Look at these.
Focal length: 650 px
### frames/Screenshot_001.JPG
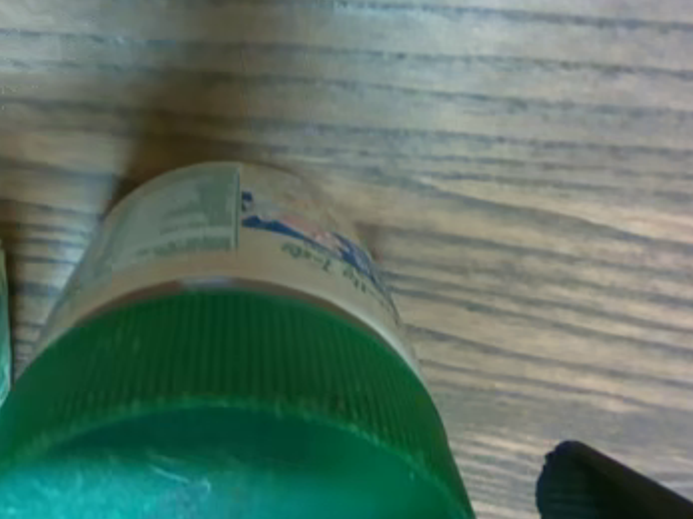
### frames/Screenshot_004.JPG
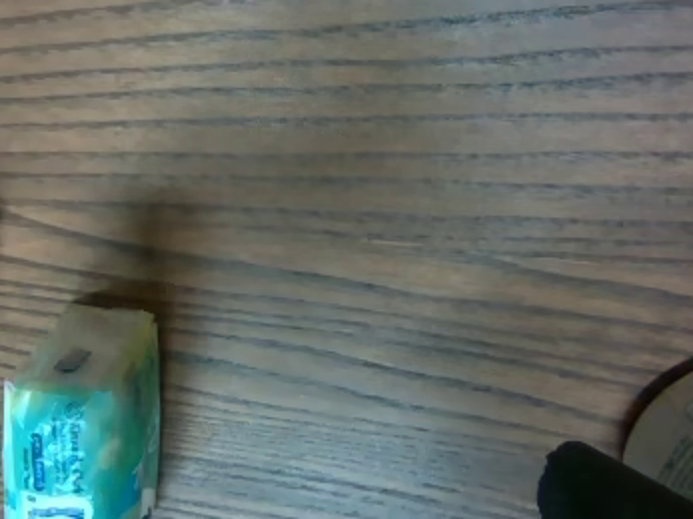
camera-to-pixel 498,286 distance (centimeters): 17.6
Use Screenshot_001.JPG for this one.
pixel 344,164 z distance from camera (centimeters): 14.3
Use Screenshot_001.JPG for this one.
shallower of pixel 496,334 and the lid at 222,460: lid at 222,460
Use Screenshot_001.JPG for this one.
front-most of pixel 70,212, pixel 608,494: pixel 608,494
